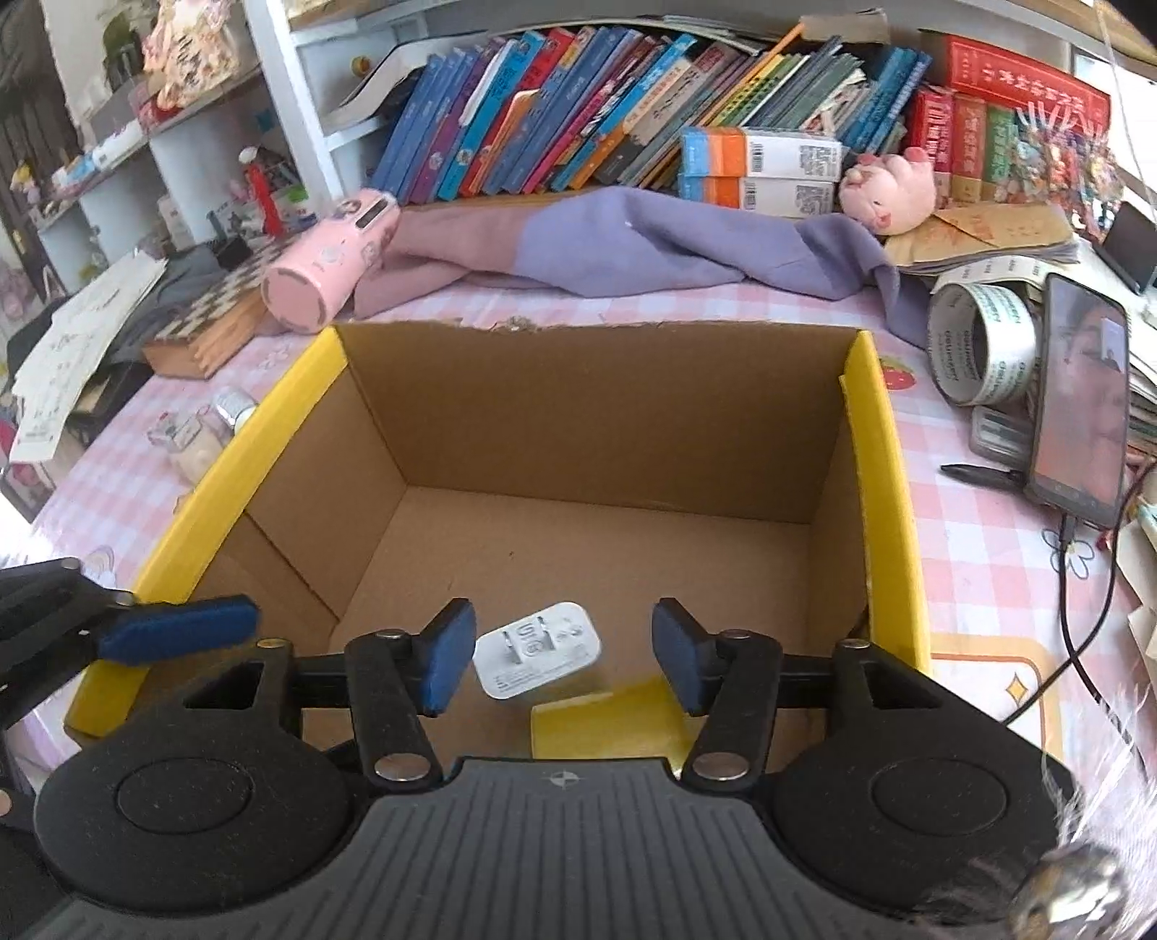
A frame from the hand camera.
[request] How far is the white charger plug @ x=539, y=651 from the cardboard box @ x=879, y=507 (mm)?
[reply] 123 millimetres
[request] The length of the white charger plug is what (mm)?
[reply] 46 millimetres
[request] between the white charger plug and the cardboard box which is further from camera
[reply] the white charger plug
